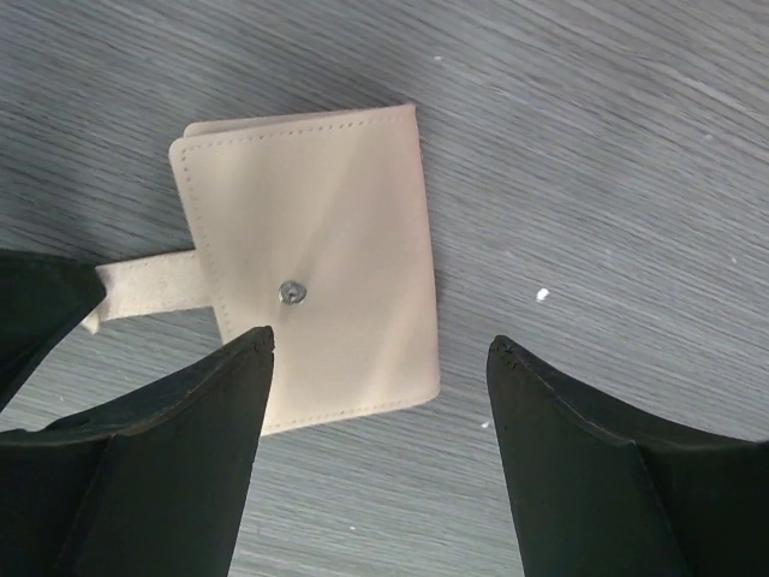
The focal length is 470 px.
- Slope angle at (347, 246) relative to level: 1 degree
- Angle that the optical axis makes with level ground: 71 degrees
